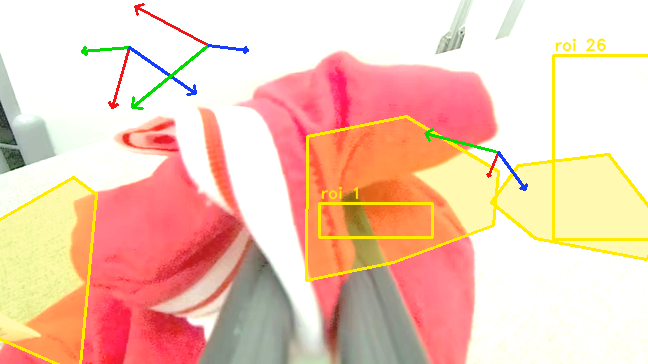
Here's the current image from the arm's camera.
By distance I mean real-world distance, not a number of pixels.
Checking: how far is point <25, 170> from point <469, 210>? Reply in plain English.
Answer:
Approximately 37 cm.
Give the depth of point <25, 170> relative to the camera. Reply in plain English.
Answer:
Somewhere near 32 cm.
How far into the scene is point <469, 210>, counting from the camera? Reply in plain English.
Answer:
It's about 32 cm away.
